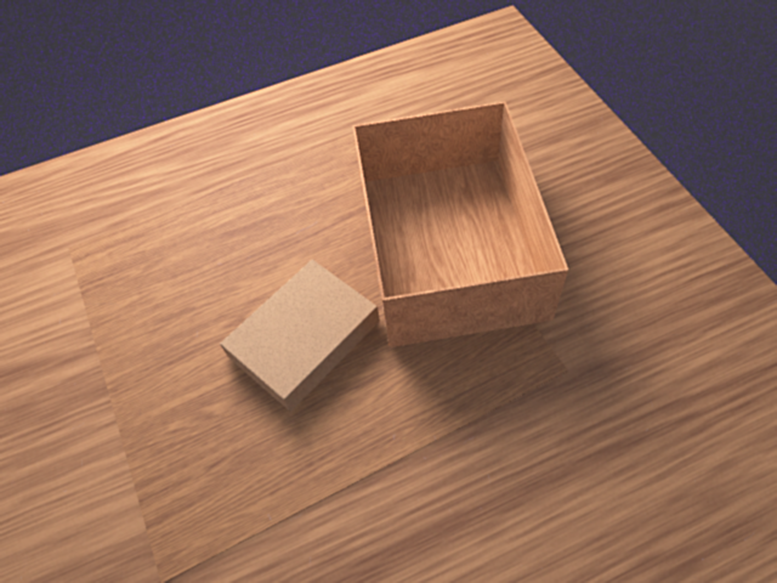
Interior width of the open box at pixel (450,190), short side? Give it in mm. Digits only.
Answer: 163
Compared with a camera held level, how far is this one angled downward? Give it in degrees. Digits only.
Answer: 57
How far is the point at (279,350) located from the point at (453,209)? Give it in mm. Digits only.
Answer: 259
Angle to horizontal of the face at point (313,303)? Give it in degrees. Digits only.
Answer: 0
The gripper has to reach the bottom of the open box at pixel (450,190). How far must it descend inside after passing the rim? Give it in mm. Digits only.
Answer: 88
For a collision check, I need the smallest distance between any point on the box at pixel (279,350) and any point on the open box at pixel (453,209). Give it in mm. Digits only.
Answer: 5
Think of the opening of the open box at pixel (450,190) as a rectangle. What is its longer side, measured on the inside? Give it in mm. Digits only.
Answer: 220
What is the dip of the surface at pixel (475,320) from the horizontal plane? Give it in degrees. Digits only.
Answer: 90
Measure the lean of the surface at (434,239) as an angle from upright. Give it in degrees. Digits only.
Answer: 90
